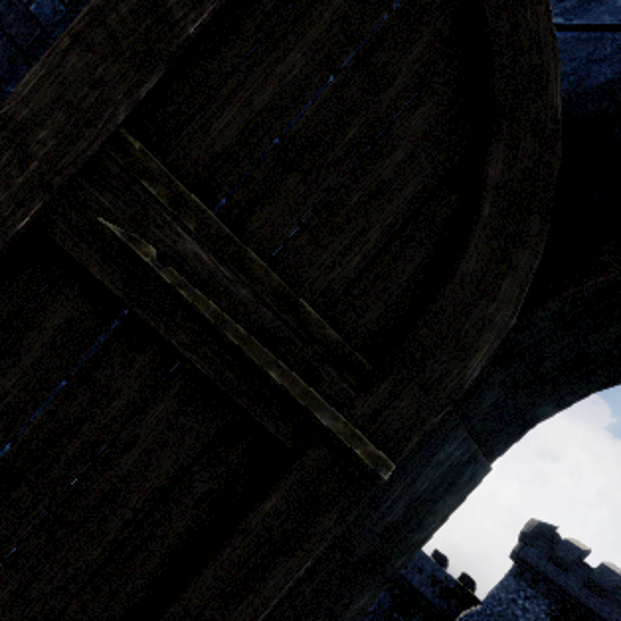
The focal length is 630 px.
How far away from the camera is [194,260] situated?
3.16 feet

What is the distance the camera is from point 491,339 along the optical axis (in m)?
1.09

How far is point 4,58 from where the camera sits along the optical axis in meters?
3.71

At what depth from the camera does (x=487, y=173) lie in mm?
1090

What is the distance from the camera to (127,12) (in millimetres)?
935

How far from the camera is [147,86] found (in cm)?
94

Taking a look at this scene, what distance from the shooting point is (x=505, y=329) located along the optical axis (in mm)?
1099
